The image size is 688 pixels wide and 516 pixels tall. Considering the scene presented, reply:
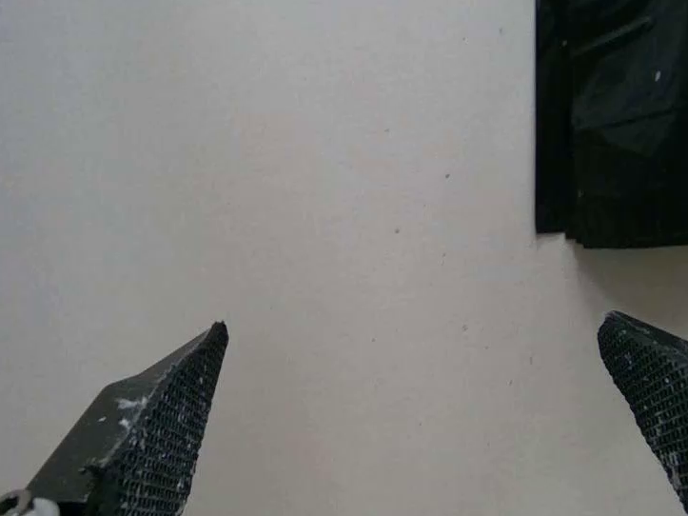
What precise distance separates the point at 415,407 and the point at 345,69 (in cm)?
31.0

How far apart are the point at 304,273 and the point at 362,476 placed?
8.29 inches

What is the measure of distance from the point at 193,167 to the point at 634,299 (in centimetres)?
52.3

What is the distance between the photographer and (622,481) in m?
0.54

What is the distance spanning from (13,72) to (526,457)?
27.63 inches

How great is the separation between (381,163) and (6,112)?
44.6cm

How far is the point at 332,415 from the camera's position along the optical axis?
1.917 feet

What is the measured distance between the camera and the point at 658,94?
41.7 centimetres

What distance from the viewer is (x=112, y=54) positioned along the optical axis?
55.8 centimetres

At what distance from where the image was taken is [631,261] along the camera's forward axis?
50.5 centimetres

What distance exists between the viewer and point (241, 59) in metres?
0.54

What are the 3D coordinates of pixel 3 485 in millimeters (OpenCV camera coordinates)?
(-454, 229, 642)

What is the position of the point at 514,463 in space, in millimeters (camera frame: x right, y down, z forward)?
(215, 193, 560)

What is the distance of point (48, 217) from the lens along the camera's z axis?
597 millimetres

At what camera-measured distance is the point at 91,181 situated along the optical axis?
58.3cm

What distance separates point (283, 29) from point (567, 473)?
1.704 feet

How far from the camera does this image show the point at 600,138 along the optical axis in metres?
0.46

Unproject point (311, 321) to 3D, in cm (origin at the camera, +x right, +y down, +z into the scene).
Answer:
(-3.7, 5.9, 57.1)
